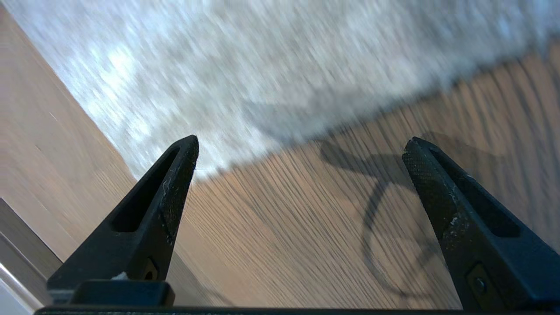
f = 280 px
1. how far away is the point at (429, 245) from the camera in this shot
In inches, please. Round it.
6
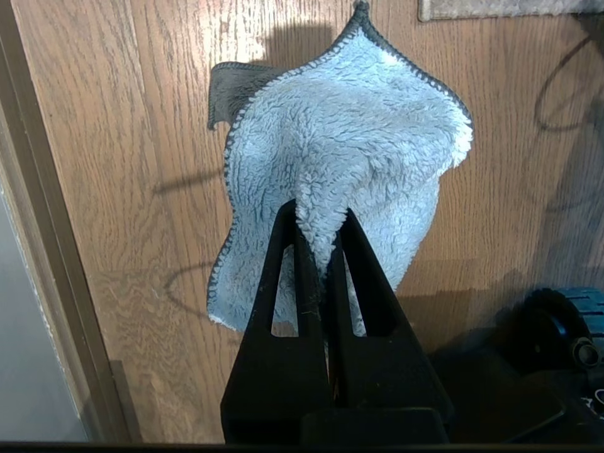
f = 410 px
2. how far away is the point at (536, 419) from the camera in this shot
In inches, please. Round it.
14
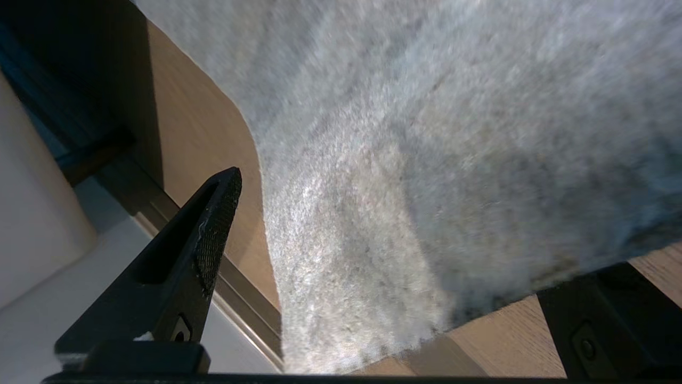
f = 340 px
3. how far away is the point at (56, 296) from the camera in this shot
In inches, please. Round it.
21
